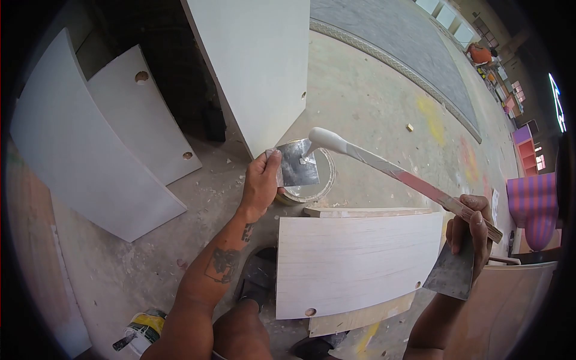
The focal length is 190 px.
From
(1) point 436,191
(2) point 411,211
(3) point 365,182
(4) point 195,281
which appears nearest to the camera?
(1) point 436,191

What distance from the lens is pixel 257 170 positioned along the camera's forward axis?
0.342m

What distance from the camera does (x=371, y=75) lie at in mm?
854

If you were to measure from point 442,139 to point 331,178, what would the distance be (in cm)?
102.9

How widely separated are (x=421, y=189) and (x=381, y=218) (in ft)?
1.176

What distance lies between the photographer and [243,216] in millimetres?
316

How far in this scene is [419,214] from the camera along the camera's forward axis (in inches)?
20.81

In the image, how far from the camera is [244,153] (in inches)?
25.42

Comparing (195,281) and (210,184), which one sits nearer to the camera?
(195,281)

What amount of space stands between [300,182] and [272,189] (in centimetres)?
7.4

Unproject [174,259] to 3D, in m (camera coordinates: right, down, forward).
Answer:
(-0.408, 0.292, 0.512)

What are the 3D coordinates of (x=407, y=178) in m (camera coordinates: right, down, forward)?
(0.143, 0.001, 0.190)

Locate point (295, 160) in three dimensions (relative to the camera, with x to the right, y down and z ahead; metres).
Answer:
(0.014, -0.034, 0.377)

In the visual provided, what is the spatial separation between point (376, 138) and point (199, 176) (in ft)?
2.496

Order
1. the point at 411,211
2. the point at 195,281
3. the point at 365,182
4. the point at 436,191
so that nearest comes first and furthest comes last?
the point at 436,191
the point at 195,281
the point at 411,211
the point at 365,182

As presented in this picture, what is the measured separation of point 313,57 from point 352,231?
846 mm

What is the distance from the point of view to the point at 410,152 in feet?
2.610

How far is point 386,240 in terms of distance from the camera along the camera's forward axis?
1.604 feet

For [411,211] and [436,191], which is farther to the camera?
[411,211]

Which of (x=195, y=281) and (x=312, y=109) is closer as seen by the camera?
(x=195, y=281)

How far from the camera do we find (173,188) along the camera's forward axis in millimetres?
557

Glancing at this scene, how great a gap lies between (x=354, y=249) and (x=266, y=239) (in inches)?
11.50

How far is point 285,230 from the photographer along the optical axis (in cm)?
44.7
